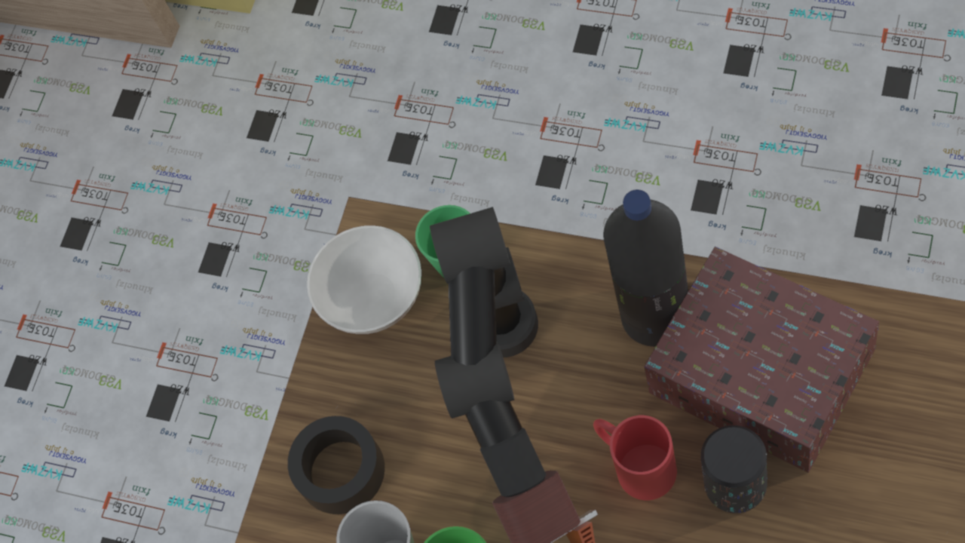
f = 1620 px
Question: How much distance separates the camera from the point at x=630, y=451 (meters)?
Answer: 1.96 m.

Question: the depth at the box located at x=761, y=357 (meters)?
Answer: 1.89 m.

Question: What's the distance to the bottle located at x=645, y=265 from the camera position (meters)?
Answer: 1.81 m.

